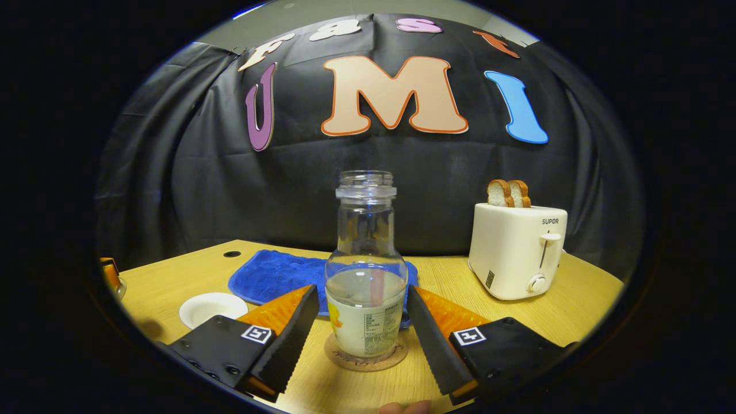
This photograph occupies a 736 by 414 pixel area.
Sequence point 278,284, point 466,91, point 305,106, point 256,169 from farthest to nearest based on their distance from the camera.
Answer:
point 256,169
point 305,106
point 466,91
point 278,284

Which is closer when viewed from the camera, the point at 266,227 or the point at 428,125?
the point at 428,125

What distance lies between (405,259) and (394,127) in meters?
0.368

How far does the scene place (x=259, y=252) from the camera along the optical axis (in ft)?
1.154

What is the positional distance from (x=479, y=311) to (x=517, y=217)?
0.533 feet

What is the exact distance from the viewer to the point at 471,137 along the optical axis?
0.348 m

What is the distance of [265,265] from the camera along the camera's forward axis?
30.3 cm

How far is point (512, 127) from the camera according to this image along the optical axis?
31.1 centimetres

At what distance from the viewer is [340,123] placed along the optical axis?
1.294ft

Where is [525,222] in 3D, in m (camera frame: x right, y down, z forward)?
(0.207, 0.015, 0.176)

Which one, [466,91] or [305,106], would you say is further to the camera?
[305,106]

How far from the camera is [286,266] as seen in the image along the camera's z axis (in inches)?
12.17

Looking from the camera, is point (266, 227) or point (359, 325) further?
point (266, 227)

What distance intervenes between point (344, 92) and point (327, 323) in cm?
54.4

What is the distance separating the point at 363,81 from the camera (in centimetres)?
36.1

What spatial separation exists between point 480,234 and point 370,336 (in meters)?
0.310

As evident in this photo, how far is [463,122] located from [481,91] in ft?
0.496

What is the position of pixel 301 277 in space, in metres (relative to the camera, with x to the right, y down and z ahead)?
(-0.113, 0.123, 0.271)

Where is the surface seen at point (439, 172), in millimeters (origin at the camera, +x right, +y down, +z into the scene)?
(158, -101, 383)

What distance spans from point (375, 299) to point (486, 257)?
264 mm

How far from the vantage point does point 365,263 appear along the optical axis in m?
0.109

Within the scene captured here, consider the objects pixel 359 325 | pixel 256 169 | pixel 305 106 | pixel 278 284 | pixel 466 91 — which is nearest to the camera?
pixel 359 325

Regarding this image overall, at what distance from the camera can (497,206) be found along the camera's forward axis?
277 mm
